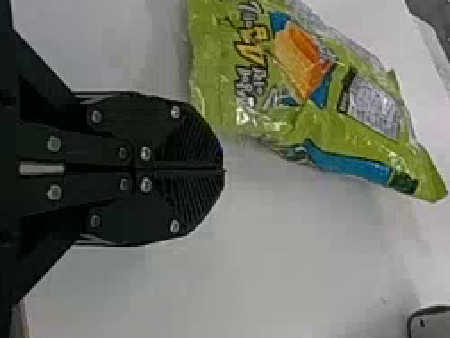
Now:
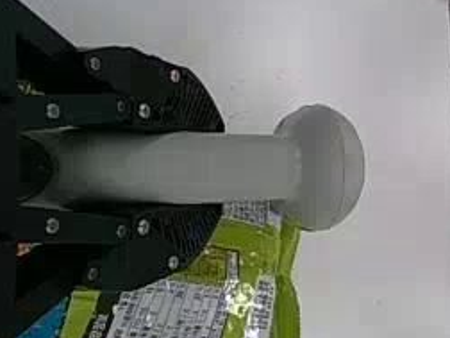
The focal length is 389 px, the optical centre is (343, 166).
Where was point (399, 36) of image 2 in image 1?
out of view
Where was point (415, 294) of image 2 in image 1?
out of view
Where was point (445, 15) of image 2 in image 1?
out of view
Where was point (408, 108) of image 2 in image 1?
[392, 38]
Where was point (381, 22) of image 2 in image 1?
out of view
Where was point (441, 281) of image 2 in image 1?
out of view
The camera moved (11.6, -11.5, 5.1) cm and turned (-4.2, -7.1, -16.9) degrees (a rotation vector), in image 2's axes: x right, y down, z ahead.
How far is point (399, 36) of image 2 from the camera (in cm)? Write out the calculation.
Match in image 1: out of view, so can't triangulate
Depth ~ 49.9 cm
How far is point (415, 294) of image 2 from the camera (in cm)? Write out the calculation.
Match in image 1: out of view, so can't triangulate
Depth ~ 43.6 cm
